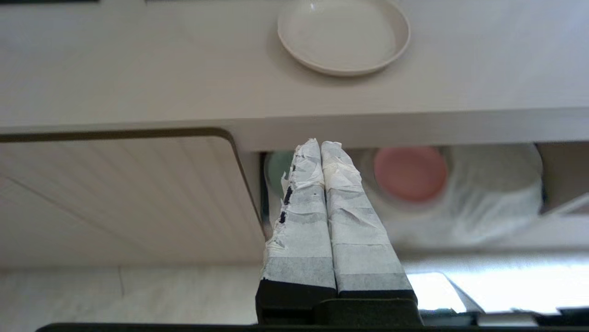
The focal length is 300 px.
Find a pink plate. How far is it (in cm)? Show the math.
Pixel: (410, 167)
Edges: (374, 174), (447, 174)
Apparent span = 447 - 374 = 73 px
Physical span: about 19.2 cm
Distance from the camera = focal length * physical span / apparent span = 300 * 19.2 / 73 = 78.9 cm
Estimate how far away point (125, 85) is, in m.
0.430
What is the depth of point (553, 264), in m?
1.128
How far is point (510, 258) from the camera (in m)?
1.141
